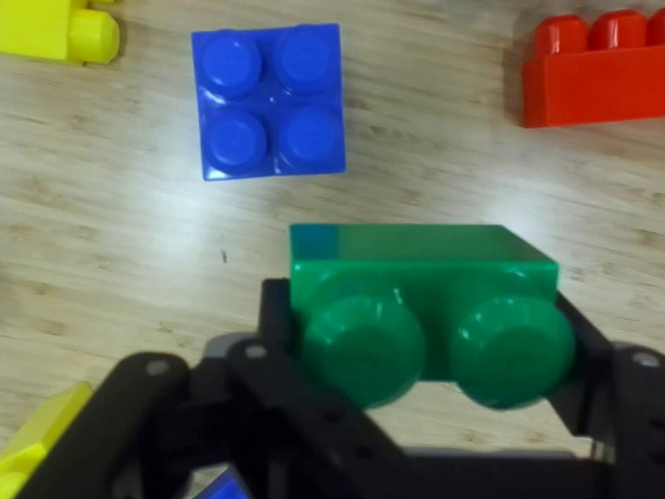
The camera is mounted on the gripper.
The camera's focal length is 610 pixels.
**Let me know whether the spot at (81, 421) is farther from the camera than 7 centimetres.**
yes

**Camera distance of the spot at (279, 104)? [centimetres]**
It's roughly 25.6 centimetres from the lens.

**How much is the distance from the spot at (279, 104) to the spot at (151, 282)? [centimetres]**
Somewhere around 16.6 centimetres.

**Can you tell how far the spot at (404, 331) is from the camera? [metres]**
Maybe 0.130 metres.

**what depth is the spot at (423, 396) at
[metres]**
That's 0.400 metres.

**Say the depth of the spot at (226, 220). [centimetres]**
It's roughly 36.6 centimetres from the lens.

